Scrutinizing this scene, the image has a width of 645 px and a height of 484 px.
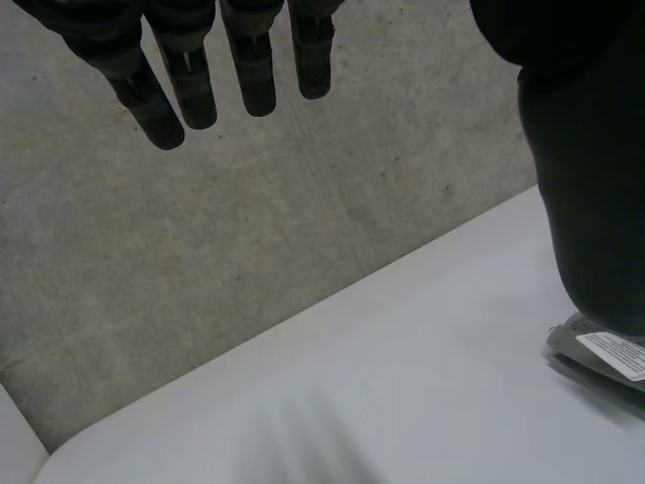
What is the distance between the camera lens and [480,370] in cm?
34.3

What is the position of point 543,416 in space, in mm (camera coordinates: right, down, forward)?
(152, 118, 270)

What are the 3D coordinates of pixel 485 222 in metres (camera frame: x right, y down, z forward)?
(0.294, -0.042, 0.717)

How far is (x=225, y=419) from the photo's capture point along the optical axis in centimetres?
43.2

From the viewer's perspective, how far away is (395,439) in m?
0.305

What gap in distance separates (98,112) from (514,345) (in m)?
0.616

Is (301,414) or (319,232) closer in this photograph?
(301,414)

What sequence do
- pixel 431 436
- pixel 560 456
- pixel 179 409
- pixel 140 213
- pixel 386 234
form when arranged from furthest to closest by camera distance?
1. pixel 386 234
2. pixel 140 213
3. pixel 179 409
4. pixel 431 436
5. pixel 560 456

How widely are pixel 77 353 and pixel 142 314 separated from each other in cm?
10.8

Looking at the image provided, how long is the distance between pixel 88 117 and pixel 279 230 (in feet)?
1.072

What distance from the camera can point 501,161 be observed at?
784 mm

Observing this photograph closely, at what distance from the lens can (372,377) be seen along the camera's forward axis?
397 millimetres

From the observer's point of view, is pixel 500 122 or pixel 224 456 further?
pixel 500 122

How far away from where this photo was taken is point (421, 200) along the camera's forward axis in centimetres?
73.9

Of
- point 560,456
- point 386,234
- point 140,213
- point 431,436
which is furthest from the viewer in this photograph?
point 386,234

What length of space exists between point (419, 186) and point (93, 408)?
65.7 centimetres

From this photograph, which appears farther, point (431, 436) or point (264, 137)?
point (264, 137)

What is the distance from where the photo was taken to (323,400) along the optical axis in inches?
15.41

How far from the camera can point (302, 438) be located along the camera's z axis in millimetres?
347

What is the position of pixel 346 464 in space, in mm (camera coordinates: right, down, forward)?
(17, 167, 300)

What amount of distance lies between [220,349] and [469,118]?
62.0 centimetres

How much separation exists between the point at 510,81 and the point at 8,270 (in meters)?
0.919

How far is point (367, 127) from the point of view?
2.283 feet
